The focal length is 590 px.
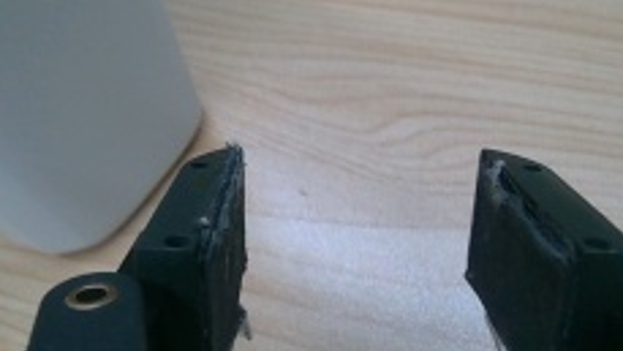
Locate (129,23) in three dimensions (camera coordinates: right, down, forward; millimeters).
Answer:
(-43, -36, 139)

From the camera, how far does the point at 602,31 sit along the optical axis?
7.37 inches

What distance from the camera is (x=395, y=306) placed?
147 mm

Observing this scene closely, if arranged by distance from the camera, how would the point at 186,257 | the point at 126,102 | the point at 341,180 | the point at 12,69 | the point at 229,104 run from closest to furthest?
1. the point at 186,257
2. the point at 12,69
3. the point at 126,102
4. the point at 341,180
5. the point at 229,104

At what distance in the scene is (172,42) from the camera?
0.519ft

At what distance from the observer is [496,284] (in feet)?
0.307

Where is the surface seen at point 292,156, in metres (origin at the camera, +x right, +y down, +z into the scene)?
(-0.006, -0.006, 0.176)

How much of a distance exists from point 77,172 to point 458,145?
0.103m

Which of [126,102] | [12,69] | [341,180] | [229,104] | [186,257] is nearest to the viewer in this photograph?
[186,257]

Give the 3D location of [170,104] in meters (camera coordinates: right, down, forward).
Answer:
(-0.039, -0.020, 0.164)

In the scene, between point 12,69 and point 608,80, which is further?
point 608,80

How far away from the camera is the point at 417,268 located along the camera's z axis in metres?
0.152

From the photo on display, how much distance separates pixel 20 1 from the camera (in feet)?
0.364

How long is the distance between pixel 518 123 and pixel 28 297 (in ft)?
0.481

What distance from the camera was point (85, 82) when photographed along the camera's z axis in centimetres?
13.4

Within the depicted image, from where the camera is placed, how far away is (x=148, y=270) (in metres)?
0.074

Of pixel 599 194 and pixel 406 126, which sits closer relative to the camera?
pixel 599 194

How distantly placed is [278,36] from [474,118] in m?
0.074

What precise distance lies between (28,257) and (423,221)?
4.41 inches

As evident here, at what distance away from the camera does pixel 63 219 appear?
150 millimetres

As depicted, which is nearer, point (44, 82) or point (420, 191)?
point (44, 82)

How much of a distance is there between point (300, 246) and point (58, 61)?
0.246 ft

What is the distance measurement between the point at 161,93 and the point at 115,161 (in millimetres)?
22
